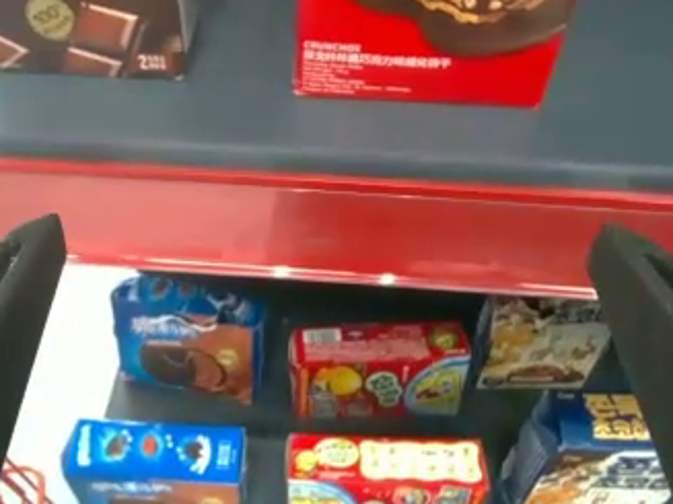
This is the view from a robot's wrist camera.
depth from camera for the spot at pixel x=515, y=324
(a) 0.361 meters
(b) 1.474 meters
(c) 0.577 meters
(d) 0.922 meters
c

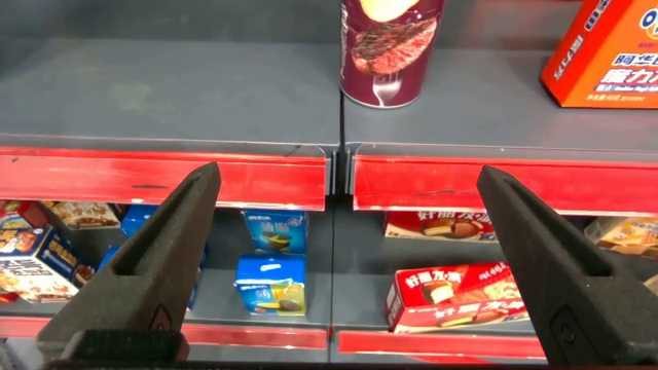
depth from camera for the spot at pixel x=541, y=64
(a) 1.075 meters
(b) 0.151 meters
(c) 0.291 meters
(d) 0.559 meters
c

